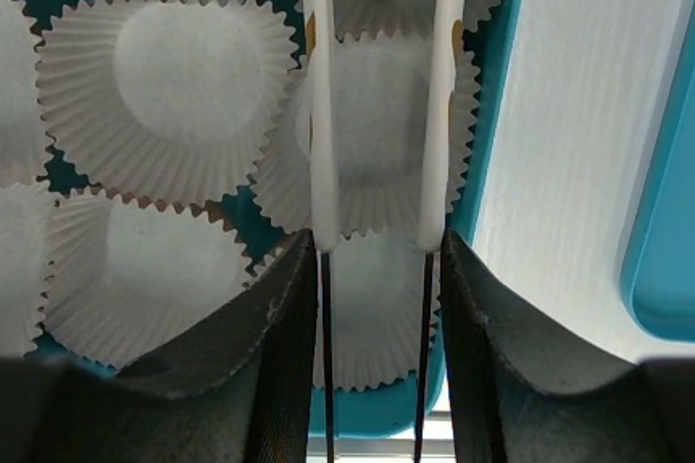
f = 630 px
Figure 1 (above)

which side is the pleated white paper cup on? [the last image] left
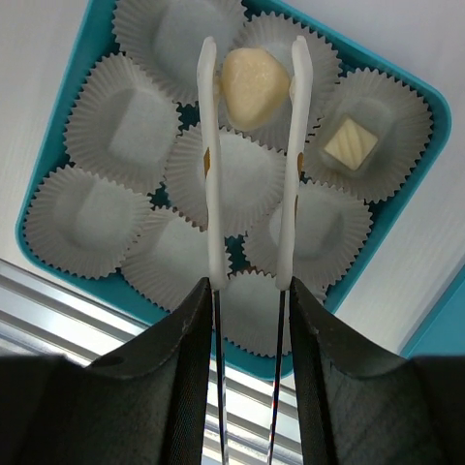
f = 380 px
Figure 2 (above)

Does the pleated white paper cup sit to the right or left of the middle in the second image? right
